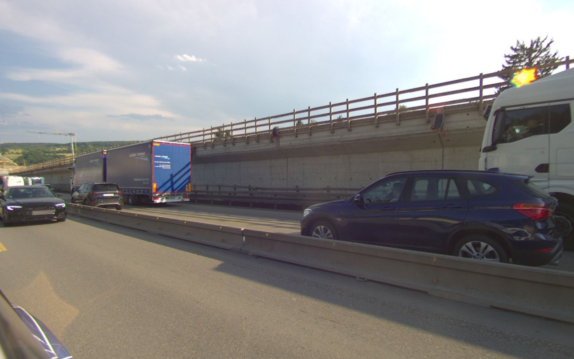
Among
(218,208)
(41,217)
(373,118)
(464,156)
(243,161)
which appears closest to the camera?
(41,217)

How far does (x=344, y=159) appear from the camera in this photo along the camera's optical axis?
18279 mm

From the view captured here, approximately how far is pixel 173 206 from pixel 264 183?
652 cm

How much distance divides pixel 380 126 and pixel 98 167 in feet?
71.9

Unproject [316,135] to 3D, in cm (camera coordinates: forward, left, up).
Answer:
(1835, -175, 255)

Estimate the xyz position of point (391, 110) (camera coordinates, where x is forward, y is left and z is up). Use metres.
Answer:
(15.15, -5.16, 3.29)

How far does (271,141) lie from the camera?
20.7 meters

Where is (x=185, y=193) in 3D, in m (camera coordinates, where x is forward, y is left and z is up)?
(19.44, 6.41, -0.83)

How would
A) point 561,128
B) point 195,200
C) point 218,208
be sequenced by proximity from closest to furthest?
1. point 561,128
2. point 218,208
3. point 195,200

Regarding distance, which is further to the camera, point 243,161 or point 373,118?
point 243,161

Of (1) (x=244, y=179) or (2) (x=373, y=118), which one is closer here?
(2) (x=373, y=118)

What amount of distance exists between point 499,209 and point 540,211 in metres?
0.43

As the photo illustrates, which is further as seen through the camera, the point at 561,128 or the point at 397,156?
the point at 397,156

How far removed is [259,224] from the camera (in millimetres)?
10961

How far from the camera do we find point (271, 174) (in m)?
22.3

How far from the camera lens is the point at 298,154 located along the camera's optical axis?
2015 cm

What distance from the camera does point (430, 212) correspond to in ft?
15.7

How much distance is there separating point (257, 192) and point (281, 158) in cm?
283

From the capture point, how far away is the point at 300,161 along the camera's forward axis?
67.3ft

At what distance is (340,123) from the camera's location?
678 inches

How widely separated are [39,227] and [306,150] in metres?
13.5

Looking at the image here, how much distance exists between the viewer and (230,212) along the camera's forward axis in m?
15.6

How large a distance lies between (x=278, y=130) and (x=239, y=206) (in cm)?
540
